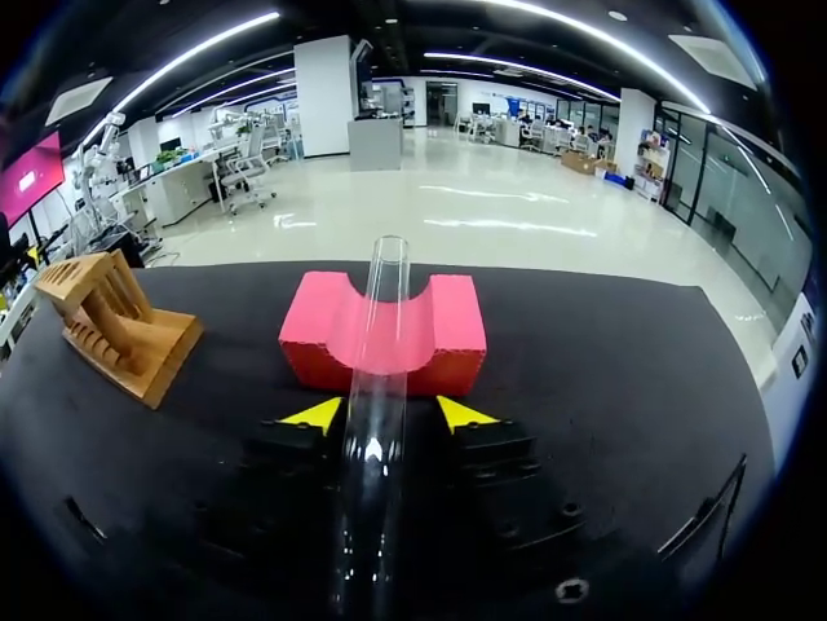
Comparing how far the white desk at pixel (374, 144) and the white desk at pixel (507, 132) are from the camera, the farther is the white desk at pixel (507, 132).
